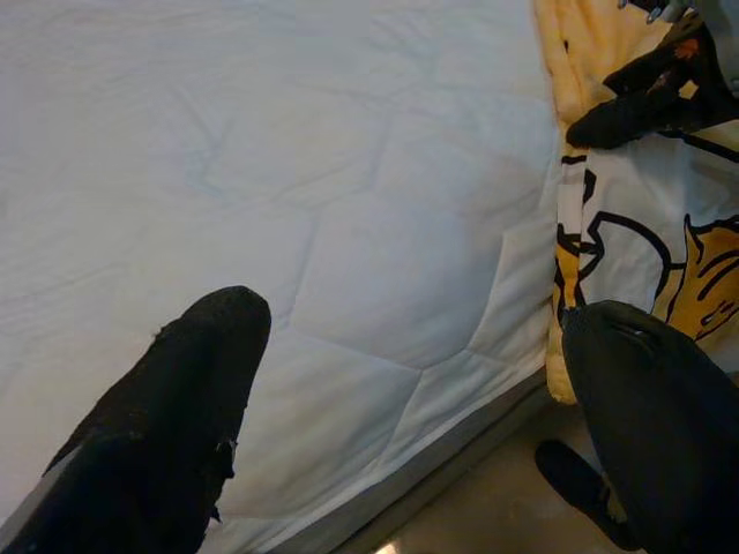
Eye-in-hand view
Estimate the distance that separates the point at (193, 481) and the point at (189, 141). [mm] About 322 mm apart.
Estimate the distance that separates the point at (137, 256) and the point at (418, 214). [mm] About 179 mm apart.
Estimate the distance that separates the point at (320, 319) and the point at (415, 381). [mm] About 71 mm apart.
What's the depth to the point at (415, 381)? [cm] 28.9 cm from the camera.
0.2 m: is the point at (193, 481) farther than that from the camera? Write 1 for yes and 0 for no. 0
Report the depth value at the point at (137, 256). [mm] Its depth is about 296 mm.
